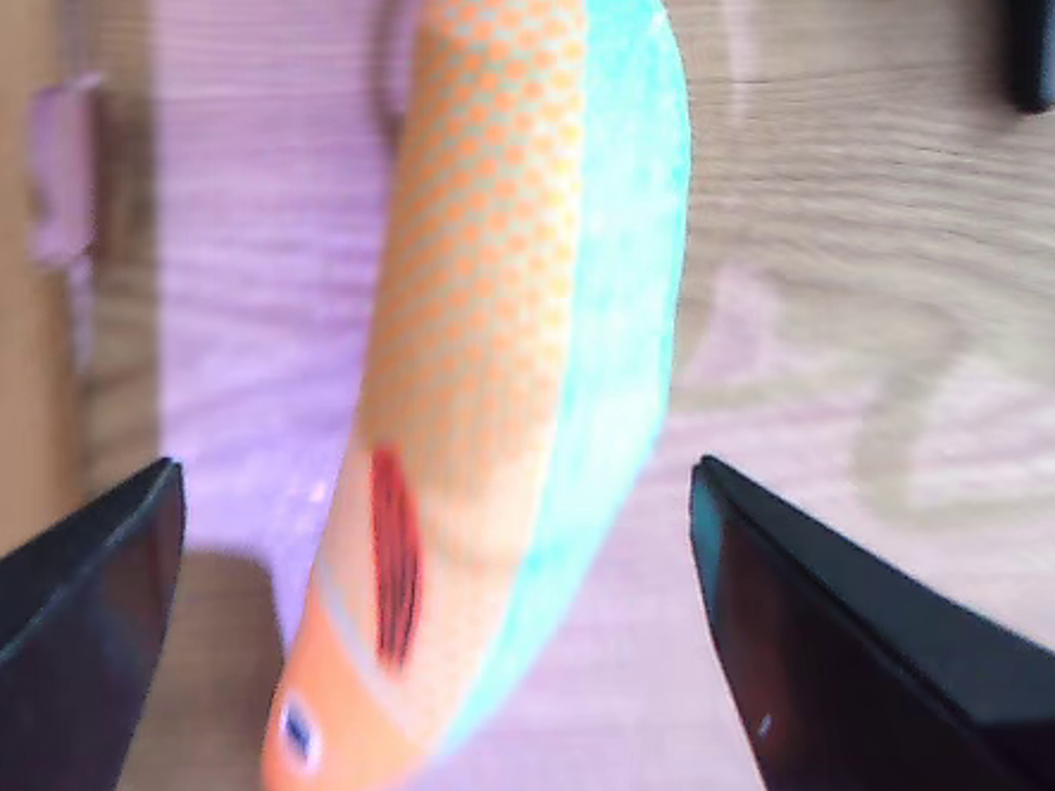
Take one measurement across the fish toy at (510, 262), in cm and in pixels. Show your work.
True size ≈ 4.9 cm
Opposite edges: (385, 243), (680, 289)
Size in the image = √((680 - 385)² + (289 - 243)²) = 299 px
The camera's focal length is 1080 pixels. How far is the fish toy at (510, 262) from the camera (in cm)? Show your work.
Distance = focal length · true size / size in the image = 1080 · 4.9 / 299 = 17.7 cm
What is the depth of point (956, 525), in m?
0.21
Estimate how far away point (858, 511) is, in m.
0.21
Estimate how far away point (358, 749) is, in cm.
19.4
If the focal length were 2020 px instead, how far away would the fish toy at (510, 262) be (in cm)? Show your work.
Distance = focal length · true size / size in the image = 2020 · 4.9 / 299 = 33.1 cm
